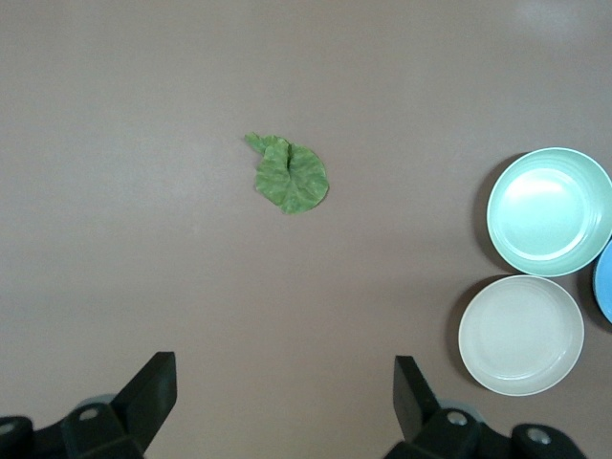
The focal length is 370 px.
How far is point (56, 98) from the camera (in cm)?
57.7
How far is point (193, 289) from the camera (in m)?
0.605
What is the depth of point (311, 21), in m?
0.563
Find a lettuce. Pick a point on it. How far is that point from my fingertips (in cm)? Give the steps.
Where the fingertips would meet: pixel (285, 373), depth ~ 16.4 cm
Lettuce: pixel (290, 177), depth ~ 57.8 cm
Ahead = object depth - fingertip depth = 57.8 - 16.4 = 41.4 cm
Right of the fingertips ~ -1.9 cm
Down from the fingertips ~ -15.0 cm
Straight-line distance = sqrt(ahead**2 + right**2 + down**2) = sqrt(41.4**2 + (-1.9)**2 + (-15.0)**2) = 44.1 cm
